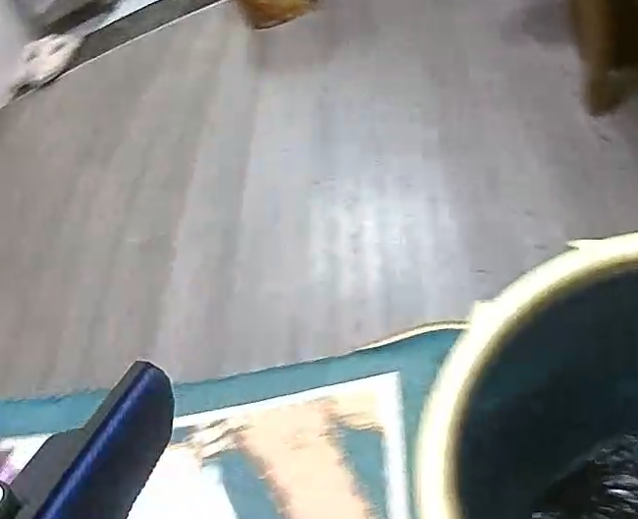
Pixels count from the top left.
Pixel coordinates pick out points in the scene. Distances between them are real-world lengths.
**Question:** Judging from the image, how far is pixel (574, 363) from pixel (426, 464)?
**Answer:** 14.7 cm

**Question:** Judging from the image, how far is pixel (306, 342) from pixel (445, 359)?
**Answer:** 35.8 cm

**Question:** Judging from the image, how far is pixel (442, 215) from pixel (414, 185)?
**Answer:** 7.6 cm

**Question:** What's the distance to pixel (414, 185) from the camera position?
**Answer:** 80.5 cm

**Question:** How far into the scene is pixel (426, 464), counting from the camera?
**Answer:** 29.2 cm

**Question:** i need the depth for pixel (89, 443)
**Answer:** 9.0 cm

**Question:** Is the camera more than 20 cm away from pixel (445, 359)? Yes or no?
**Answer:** yes

